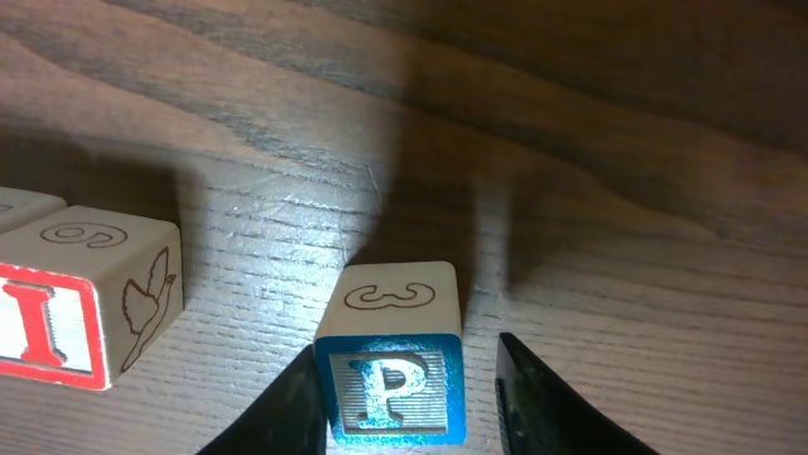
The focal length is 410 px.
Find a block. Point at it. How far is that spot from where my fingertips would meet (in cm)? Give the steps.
Where the fingertips would meet: pixel (399, 376), depth ≈ 9.5 cm
Block: pixel (91, 264), depth ≈ 8.4 cm
Ahead = object depth − fingertip depth = 8.4 − 9.5 = -1.1 cm
Right of the fingertips ≈ -6.4 cm
Down from the fingertips ≈ -2.7 cm
Distance = √(ahead² + right² + down²) = √((-1.1)² + (-6.4)² + (-2.7)²) = 7.0 cm
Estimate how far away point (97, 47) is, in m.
0.093
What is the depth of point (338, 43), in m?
0.089
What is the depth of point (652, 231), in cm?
9.9
